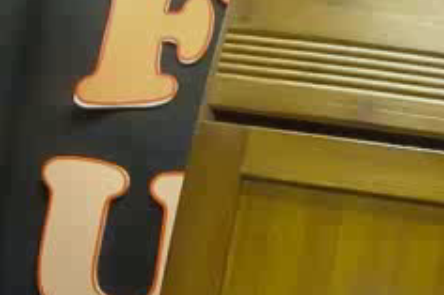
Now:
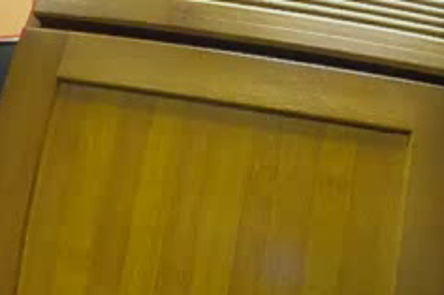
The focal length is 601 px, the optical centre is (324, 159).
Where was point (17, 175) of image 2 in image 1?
[204, 266]
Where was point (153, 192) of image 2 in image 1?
[346, 288]
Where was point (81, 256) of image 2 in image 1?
out of view
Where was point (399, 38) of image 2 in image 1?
out of view
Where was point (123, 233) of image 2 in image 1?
out of view
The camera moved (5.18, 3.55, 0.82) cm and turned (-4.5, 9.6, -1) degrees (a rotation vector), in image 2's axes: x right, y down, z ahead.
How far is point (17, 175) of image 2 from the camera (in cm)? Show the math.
Same point in image 1: (204, 266)
Lens distortion: too large to triangulate
Depth by eye ≈ 31.7 cm
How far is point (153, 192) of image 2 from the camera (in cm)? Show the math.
Same point in image 1: (346, 288)
Lens distortion: too large to triangulate
Depth by eye ≈ 33.0 cm
